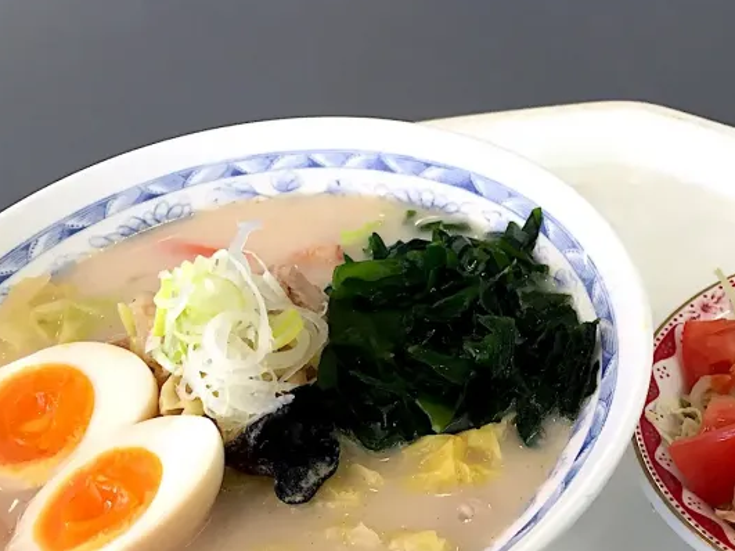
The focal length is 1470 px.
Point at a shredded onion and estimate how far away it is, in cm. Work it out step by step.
Pixel: (231, 334)
Edge pixels: (193, 262), (273, 409)
Span in pixels = sqrt((273 - 193)^2 + (409 - 262)^2) = 167 px
Actual span: about 3.9 cm
Distance = focal length * actual span / span in pixels = 1470 * 3.9 / 167 = 34.3 cm
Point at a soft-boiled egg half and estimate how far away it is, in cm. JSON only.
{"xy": [119, 504], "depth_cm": 33.6}
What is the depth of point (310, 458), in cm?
34.3
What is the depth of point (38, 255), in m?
0.387
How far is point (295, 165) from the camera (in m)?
0.403
